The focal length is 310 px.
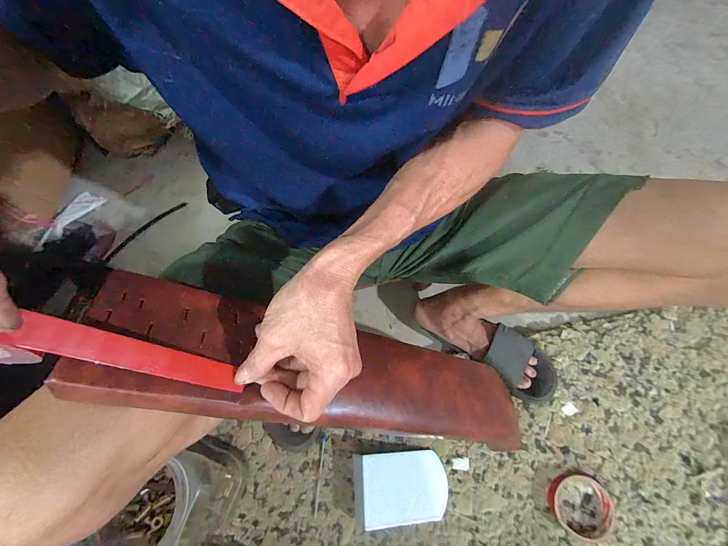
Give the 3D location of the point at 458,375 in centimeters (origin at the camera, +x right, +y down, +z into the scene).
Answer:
(12.5, 13.5, 40.7)

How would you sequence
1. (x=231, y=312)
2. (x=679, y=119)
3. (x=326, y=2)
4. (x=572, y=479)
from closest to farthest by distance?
1. (x=326, y=2)
2. (x=231, y=312)
3. (x=572, y=479)
4. (x=679, y=119)

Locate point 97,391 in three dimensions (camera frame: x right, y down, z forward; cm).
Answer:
(-18.7, 8.3, 21.6)

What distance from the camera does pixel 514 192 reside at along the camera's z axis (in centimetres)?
40.1

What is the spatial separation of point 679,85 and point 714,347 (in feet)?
3.119

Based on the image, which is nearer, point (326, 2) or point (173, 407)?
point (326, 2)

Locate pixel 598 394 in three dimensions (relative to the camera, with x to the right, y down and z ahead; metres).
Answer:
(0.425, 0.220, 0.560)

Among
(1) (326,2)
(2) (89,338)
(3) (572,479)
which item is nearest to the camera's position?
(1) (326,2)

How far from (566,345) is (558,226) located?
336mm

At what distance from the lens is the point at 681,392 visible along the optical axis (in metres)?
0.558

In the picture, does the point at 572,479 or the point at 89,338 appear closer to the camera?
the point at 89,338

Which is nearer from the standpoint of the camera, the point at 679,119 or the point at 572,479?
the point at 572,479

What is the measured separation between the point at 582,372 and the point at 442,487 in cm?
33.6

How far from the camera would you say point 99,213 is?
810mm

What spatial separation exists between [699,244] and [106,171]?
1.215 metres

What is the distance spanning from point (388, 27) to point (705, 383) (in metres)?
0.796

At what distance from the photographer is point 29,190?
0.775 metres

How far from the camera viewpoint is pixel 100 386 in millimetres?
216

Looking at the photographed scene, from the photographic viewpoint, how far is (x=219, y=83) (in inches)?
9.38

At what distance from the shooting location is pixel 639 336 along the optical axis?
0.597 m

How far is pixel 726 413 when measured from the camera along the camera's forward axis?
54.1 centimetres

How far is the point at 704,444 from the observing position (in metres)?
0.521

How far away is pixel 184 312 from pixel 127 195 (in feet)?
2.568
